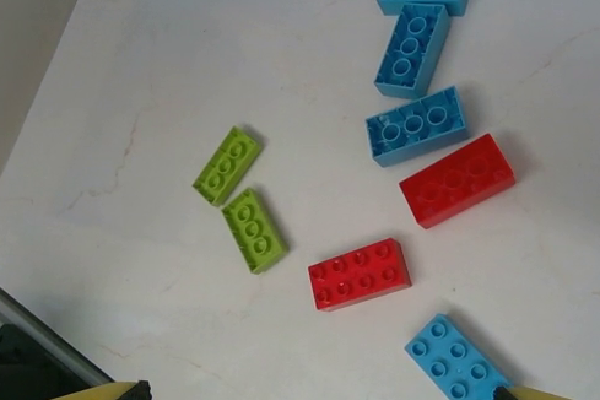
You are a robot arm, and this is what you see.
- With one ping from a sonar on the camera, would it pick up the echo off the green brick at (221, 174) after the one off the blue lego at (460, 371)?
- yes
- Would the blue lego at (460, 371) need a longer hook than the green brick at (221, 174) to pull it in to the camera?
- no
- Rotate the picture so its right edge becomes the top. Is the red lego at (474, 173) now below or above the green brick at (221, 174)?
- above
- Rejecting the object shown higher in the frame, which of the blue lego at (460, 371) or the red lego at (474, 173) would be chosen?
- the blue lego
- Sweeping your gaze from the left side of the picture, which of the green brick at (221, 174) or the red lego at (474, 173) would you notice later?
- the red lego
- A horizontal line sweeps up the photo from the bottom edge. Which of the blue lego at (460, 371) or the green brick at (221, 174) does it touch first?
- the blue lego
